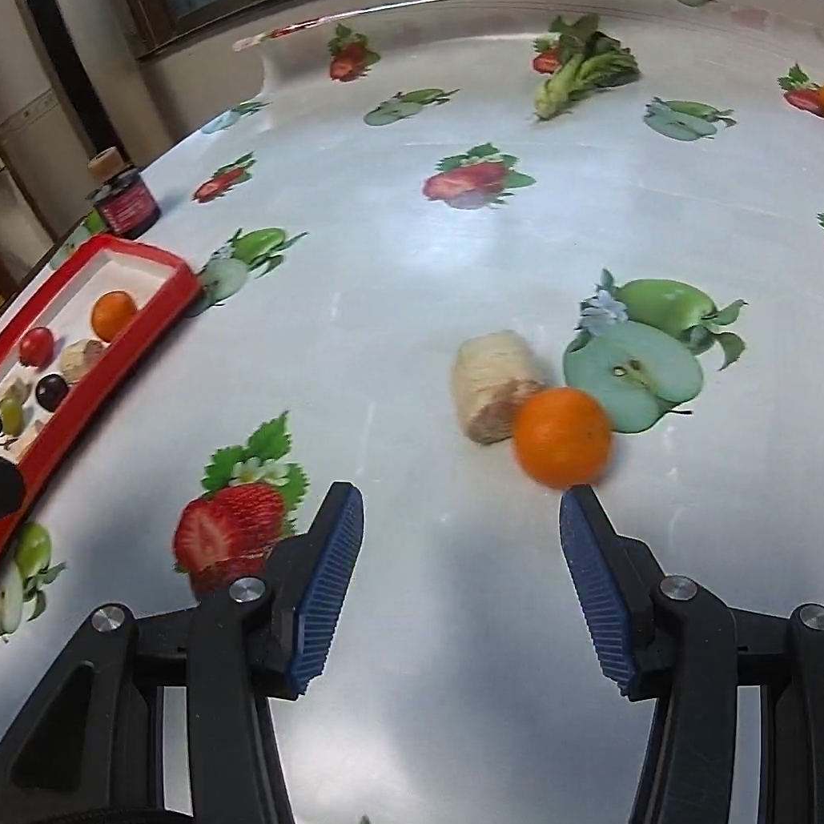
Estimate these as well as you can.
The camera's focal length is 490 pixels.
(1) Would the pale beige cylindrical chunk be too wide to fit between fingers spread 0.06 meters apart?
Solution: no
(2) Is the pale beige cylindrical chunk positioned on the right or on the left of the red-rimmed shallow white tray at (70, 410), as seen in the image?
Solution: right
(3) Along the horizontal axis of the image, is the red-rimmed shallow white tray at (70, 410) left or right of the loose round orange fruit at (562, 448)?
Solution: left
